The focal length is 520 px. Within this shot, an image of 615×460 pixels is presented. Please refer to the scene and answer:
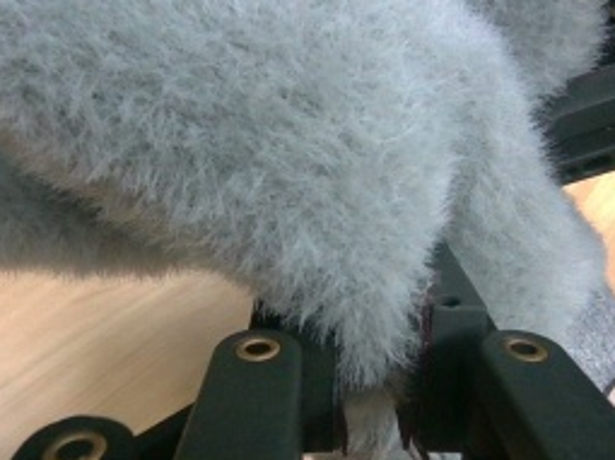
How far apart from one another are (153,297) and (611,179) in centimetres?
35.7

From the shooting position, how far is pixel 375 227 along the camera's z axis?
7.7cm

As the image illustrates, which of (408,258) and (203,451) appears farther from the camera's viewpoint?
(408,258)

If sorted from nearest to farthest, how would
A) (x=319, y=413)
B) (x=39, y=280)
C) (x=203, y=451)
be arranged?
1. (x=203, y=451)
2. (x=319, y=413)
3. (x=39, y=280)

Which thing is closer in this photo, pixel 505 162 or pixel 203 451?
pixel 203 451

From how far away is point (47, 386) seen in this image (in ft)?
0.77

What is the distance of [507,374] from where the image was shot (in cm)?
6.3

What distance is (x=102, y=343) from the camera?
0.25 meters

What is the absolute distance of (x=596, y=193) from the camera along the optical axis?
39.8cm

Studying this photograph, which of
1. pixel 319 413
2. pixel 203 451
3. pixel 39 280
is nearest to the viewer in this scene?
pixel 203 451

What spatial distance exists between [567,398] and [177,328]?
22.8cm

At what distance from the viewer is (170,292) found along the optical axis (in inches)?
10.68

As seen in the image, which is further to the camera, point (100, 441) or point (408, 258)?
point (408, 258)

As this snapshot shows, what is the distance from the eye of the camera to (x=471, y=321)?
0.247 feet

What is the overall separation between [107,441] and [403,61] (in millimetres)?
68

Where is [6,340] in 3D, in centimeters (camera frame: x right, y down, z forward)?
(-14.0, 5.2, 24.0)

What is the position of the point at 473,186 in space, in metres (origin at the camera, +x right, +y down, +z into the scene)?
(0.030, -0.008, 0.093)

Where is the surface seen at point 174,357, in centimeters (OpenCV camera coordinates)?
(-6.6, 6.3, 25.6)

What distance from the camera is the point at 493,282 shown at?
9.7 centimetres

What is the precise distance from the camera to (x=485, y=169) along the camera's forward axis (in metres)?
0.09

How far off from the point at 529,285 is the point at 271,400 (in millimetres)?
61
